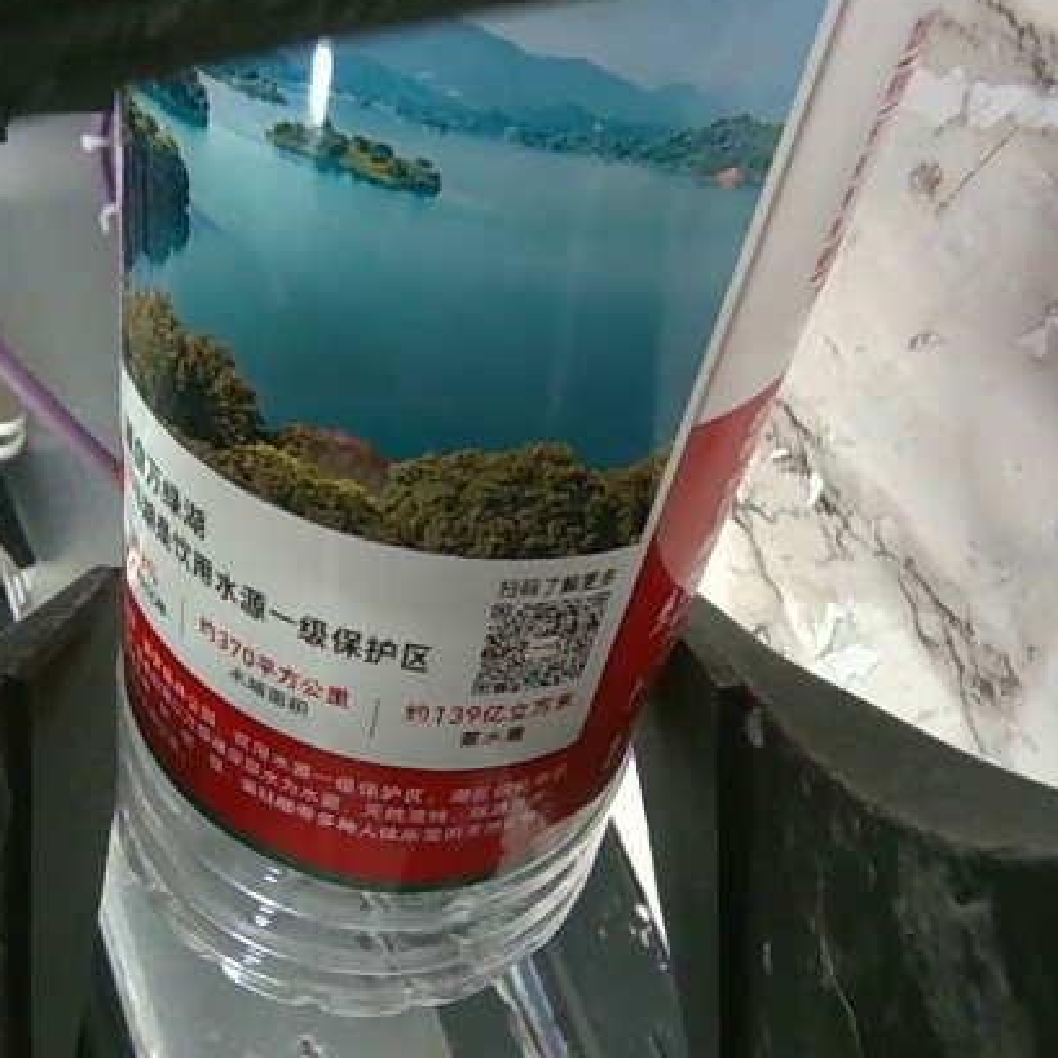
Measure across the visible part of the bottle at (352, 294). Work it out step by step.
Physical size ≈ 5.1 cm
Edges: (120, 200), (745, 455)
Size in the image = √((745 - 120)² + (455 - 200)²) = 675 px
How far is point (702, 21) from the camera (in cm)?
6.1
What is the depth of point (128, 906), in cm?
67.8
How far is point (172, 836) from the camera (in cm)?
11.5
